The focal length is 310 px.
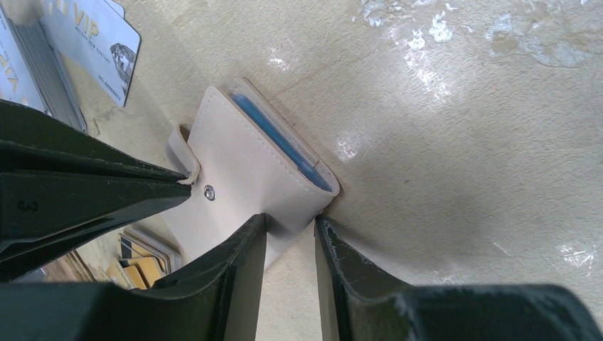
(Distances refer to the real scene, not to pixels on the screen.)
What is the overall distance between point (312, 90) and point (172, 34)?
9.1 cm

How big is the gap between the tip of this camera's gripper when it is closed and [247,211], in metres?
0.023

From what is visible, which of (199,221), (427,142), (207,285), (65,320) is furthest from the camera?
(199,221)

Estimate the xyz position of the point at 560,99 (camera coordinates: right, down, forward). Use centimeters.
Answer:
(7.9, -2.3, 9.4)

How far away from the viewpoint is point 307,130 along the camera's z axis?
0.461 feet

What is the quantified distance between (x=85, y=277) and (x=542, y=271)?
1.240ft

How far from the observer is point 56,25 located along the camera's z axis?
21.3 cm

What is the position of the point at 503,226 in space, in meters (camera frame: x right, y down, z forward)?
(0.073, 0.020, 0.112)

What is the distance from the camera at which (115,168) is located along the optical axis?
0.422ft

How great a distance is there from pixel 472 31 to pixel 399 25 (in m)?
0.024

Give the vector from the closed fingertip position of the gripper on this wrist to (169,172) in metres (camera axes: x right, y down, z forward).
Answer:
(-0.060, -0.024, 0.004)

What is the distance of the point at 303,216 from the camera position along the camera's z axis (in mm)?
140

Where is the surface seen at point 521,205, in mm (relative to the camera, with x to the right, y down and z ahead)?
(76, 12, 107)

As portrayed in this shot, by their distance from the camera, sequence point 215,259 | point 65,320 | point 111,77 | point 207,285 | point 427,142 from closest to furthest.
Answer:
point 65,320 < point 207,285 < point 215,259 < point 427,142 < point 111,77

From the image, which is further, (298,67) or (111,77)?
(111,77)

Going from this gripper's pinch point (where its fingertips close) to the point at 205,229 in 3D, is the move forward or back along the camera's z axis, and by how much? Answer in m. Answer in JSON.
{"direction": "forward", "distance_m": 0.026}

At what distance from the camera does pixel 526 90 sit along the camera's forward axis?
97 millimetres

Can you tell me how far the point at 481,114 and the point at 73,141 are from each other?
6.03 inches

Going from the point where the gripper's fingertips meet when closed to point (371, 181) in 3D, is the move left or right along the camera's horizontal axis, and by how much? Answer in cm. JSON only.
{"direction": "right", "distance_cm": 3.6}

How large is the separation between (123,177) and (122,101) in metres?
0.095

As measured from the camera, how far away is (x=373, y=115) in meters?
0.124

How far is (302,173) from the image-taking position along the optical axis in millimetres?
138

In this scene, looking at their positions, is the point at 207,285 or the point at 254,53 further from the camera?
the point at 254,53

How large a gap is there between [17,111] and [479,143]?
0.540 feet

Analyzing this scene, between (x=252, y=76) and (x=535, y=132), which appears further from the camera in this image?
(x=252, y=76)

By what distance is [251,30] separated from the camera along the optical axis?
0.140m

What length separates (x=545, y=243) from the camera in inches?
4.20
